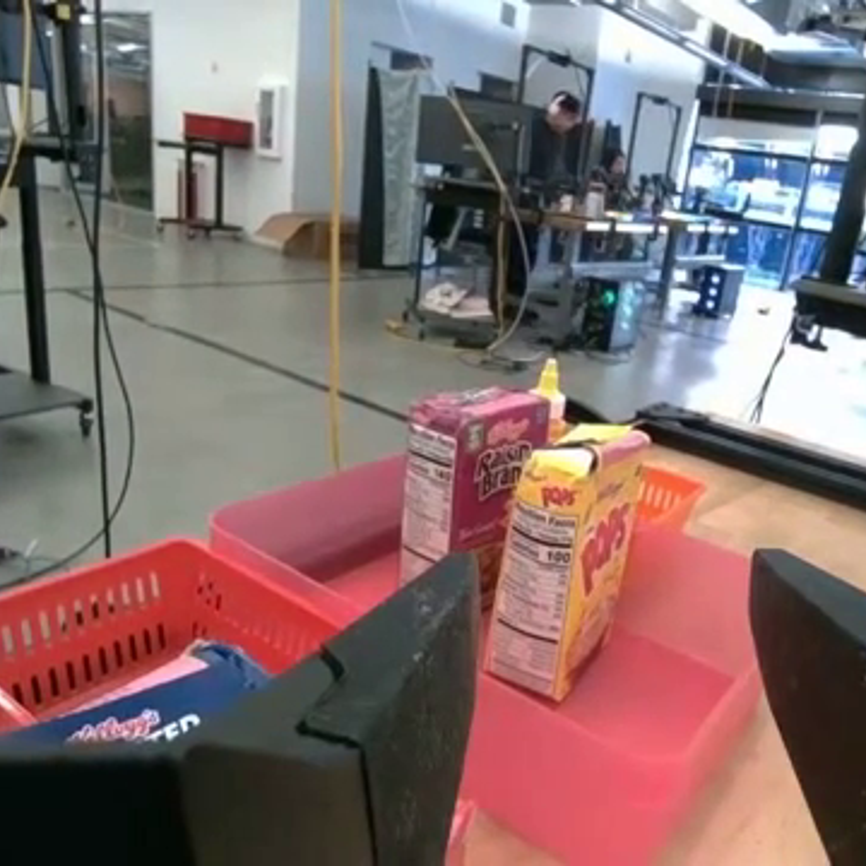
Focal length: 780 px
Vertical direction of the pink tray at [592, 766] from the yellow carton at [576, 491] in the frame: down
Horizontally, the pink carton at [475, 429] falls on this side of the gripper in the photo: left
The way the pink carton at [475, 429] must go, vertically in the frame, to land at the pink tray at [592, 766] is down.
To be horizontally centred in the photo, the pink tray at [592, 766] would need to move left.
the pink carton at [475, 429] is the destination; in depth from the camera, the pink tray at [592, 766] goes farther
